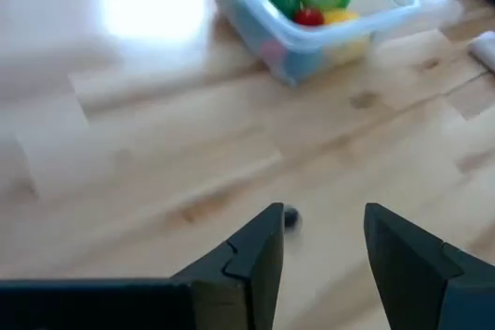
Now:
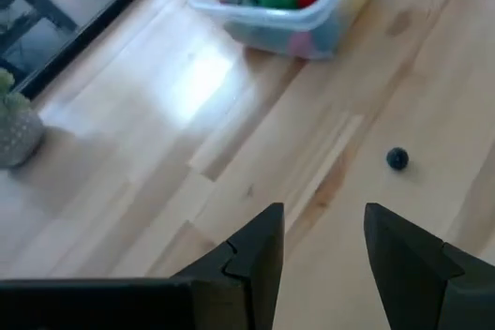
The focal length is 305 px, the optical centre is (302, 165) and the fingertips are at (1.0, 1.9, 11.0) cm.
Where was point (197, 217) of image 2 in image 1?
[31, 141]
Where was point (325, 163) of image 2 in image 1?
[218, 179]
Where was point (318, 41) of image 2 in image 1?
[289, 63]
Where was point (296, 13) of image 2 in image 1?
[287, 24]
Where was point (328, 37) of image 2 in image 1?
[301, 66]
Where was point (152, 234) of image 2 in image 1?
out of view
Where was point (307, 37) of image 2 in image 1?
[283, 52]
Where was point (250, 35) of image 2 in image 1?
[233, 6]
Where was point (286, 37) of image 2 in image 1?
[263, 37]
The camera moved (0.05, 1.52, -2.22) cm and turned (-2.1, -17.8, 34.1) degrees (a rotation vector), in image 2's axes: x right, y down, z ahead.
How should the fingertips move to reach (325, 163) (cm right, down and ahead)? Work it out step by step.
Match in image 1: (218, 179)
Lens distortion: small
Corrected for the turn = (218, 179) rotated by (2.1, 17.8, -34.1) degrees = (328, 184)
Shift in y = 184 - 163 = 21 px
Pixels from centre = 184 - 165 = 19 px
Depth = (focal length * move down - pixels from centre * move ahead) / shift = (305 * 1.52 - 19 * (-2.22)) / 21 = (463.6 - (-42.18)) / 21 = 505.78 / 21 = 24.1 cm
Right of the camera = (x - centre x) * depth / focal length = (325 - 302) * 24.1 / 305 = 1.8 cm
Down from the camera = (y - centre y) * depth / focal length = (163 - 165) * 24.1 / 305 = -0.2 cm
From the fingertips = (right, down, depth) - fingertips = (1.8, -0.2, 24.1) - (1.0, 1.9, 11.0) = (0.8, -2.1, 13.1) cm
If I closed now, would that point be between the fingertips? no
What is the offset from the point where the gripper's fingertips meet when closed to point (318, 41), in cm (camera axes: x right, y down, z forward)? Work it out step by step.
Match in image 1: (289, 63)
Lens distortion: small
Corrected for the turn = (289, 63) rotated by (2.1, 17.8, -34.1) degrees = (320, 48)
Shift in y = 48 - 41 = 7 px, too small to triangulate
Depth by eye ~ 28.1 cm
Right of the camera = (x - centre x) * depth / focal length = (318 - 302) * 28.1 / 305 = 1.5 cm
Down from the camera = (y - centre y) * depth / focal length = (41 - 165) * 28.1 / 305 = -11.4 cm
From the fingertips = (right, down, depth) - fingertips = (1.5, -11.4, 28.1) - (1.0, 1.9, 11.0) = (0.5, -13.3, 17.1) cm
If I closed now, would that point be between the fingertips? no
